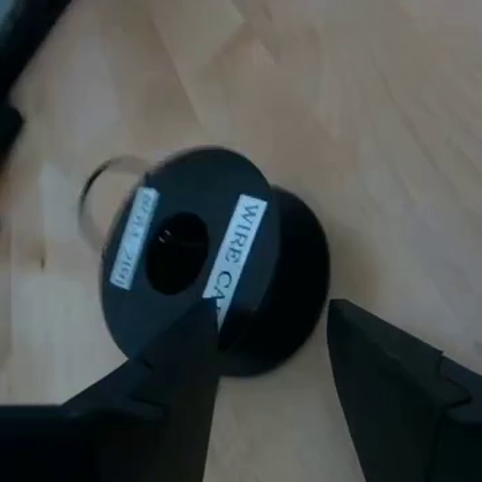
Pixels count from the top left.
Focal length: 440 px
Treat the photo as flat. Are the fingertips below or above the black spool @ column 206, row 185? In the photo, the fingertips are below the black spool @ column 206, row 185.
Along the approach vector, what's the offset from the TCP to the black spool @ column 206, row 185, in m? Around 0.030 metres forward.
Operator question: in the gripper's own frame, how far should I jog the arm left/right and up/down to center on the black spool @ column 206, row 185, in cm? Move 1.8 centimetres left and 2.6 centimetres up.
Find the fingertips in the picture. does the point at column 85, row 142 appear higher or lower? In the picture, the point at column 85, row 142 appears higher than the fingertips.
